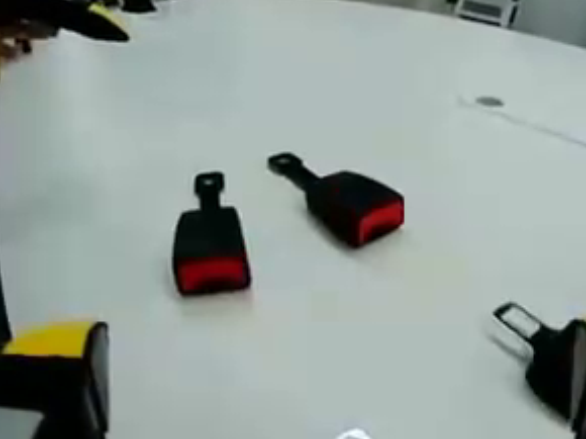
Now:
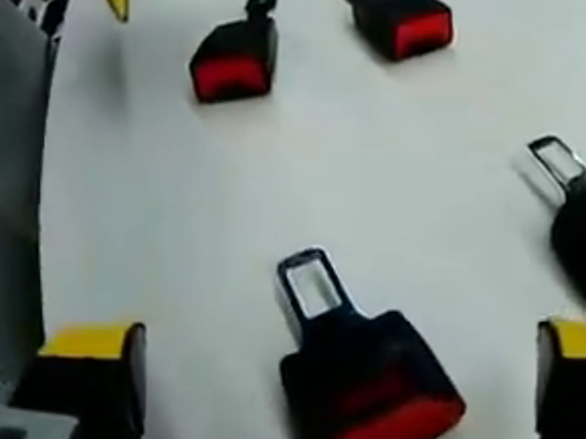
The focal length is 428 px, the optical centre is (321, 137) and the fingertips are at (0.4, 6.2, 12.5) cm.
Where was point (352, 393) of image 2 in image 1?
out of view
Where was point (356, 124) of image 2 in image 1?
[339, 312]
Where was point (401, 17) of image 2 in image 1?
[362, 210]
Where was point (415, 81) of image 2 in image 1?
[377, 264]
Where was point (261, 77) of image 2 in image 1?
[243, 273]
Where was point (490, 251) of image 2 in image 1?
[485, 404]
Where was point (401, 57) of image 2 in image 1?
[362, 243]
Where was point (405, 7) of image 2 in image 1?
[359, 195]
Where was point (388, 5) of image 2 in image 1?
[341, 192]
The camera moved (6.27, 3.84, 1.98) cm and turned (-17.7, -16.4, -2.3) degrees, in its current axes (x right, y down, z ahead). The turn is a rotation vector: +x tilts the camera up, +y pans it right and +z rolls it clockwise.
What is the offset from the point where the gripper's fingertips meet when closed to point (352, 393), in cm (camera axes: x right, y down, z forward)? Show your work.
Same point in image 1: out of view, so can't triangulate
Depth by eye ≈ 10.7 cm
Right of the camera ≈ 0.9 cm
Down from the camera ≈ 7.3 cm
From the fingertips = (right, down, depth) - fingertips = (0.9, 7.3, 10.7) - (0.4, 6.2, 12.5) = (0.5, 1.1, -1.8) cm
Between the fingers? maybe
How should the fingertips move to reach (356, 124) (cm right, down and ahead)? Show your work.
Same point in image 1: (339, 312)
Lens distortion: small
With the camera's turn undone = (339, 312) rotated by (17.7, 16.4, 2.3) degrees = (457, 178)
Parallax in x = 457 - 356 = 101 px
Pixels from centre = 457 - 321 = 136 px
Depth = (focal length * move right - pixels from centre * move ahead) / parallax = (428 * 6.27 - 136 * 1.98) / 101 = (2683.56 - 269.28) / 101 = 2414.28 / 101 = 23.9 cm
Right of the camera = (x - centre x) * depth / focal length = (356 - 321) * 23.9 / 428 = 2.0 cm
Down from the camera = (y - centre y) * depth / focal length = (124 - 137) * 23.9 / 428 = -0.7 cm
From the fingertips = (right, down, depth) - fingertips = (2.0, -0.7, 23.9) - (0.4, 6.2, 12.5) = (1.6, -6.9, 11.4) cm
Between the fingers? no
